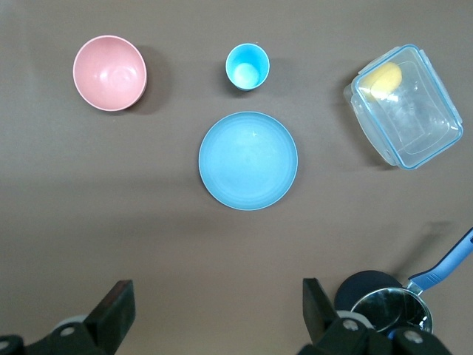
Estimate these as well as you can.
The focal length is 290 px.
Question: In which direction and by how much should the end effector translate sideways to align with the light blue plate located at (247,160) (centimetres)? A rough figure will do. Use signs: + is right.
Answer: 4

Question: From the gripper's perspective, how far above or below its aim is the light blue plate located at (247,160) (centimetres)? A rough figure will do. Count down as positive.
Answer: -5

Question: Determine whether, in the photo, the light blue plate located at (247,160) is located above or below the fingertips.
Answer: above

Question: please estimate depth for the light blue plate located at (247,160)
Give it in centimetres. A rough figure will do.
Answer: 60

